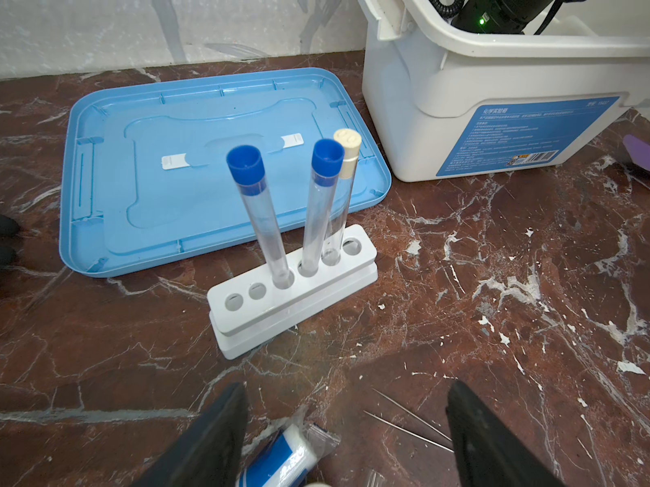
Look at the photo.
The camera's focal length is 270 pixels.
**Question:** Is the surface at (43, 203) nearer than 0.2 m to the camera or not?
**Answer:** no

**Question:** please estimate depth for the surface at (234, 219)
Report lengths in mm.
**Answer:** The depth is 304 mm.

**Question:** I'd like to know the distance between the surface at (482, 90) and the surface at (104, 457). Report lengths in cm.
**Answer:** 40.1 cm

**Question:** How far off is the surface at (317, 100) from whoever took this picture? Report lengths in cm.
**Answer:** About 40.2 cm from the camera.

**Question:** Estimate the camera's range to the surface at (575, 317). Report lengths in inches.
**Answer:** Looks like 10.9 in.

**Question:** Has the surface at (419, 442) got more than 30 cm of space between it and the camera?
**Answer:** no

